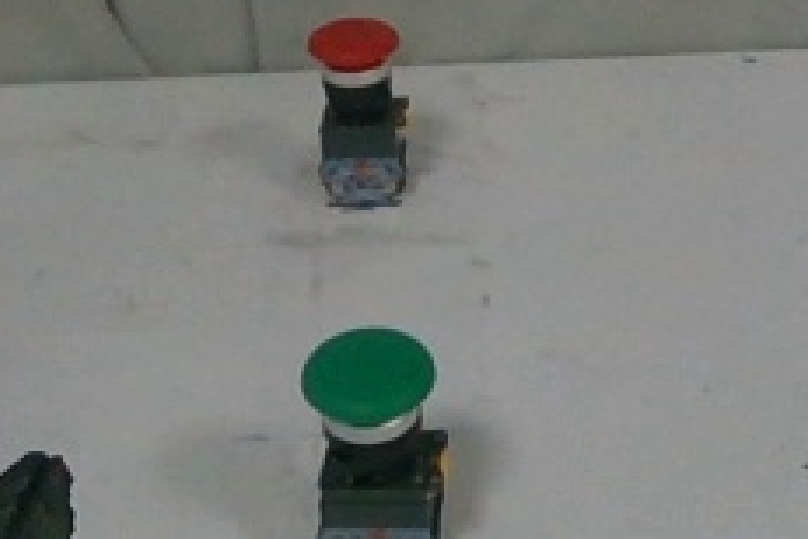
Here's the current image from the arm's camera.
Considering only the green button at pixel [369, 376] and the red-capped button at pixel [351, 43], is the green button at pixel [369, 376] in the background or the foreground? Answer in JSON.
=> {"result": "the foreground"}
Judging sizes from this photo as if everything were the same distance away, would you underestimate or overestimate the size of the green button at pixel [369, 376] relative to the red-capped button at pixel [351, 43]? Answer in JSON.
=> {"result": "overestimate"}
